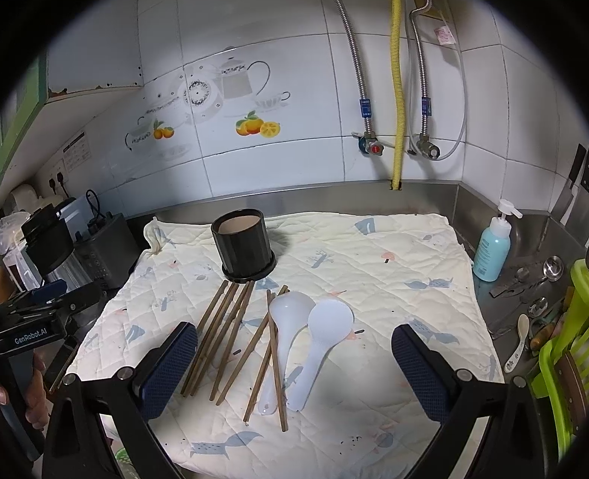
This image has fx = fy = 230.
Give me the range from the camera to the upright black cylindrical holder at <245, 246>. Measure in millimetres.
roughly 401 millimetres
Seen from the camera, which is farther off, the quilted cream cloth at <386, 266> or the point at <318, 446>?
the quilted cream cloth at <386, 266>
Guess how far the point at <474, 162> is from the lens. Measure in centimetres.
roughly 40.8 centimetres
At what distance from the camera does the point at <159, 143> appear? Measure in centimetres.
roughly 48.7 centimetres
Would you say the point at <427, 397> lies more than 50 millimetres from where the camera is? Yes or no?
yes
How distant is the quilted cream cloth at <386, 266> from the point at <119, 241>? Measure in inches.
roughly 25.5 inches
